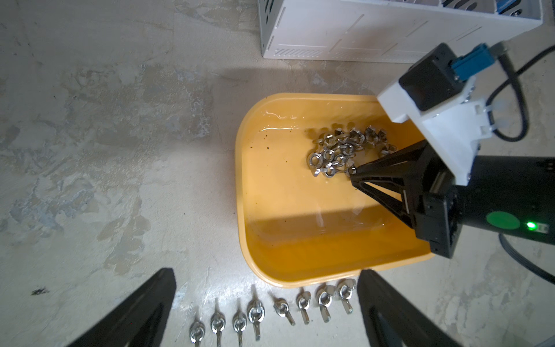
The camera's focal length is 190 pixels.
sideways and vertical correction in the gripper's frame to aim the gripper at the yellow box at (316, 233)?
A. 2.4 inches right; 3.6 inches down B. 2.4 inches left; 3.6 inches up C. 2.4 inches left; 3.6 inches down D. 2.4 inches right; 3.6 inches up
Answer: A. 2.4 inches right; 3.6 inches down
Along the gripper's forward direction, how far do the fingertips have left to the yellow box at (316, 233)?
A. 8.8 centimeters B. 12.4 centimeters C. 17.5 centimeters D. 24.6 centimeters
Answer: B. 12.4 centimeters
